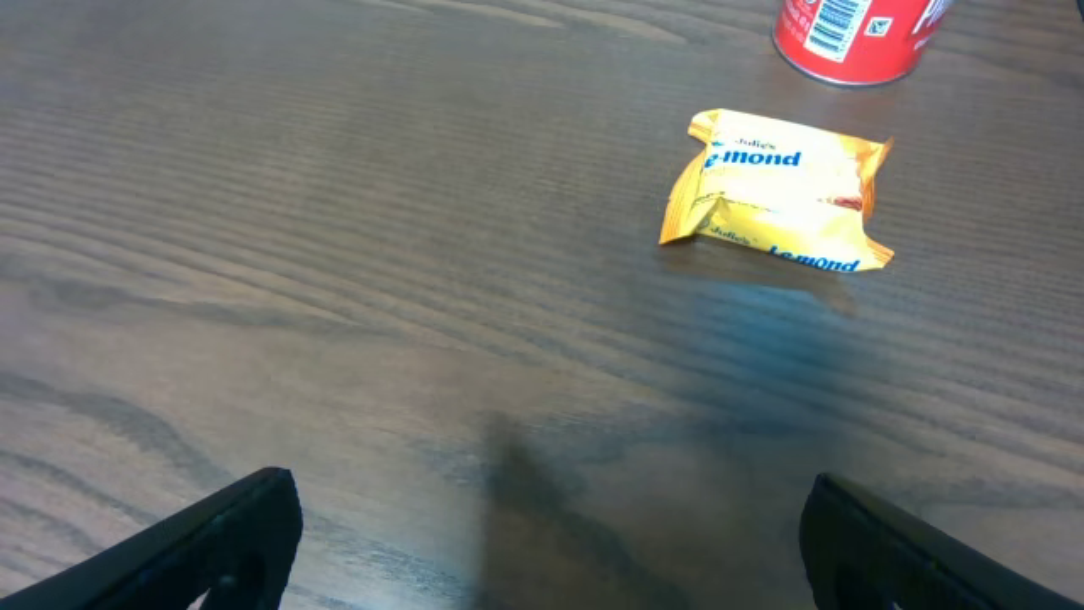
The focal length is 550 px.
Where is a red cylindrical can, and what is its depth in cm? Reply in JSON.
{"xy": [852, 41], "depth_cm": 22.6}
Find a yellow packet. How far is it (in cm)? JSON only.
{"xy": [773, 192], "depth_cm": 19.0}
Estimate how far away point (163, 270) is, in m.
0.224
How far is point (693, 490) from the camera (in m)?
0.170
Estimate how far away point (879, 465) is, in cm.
17.0
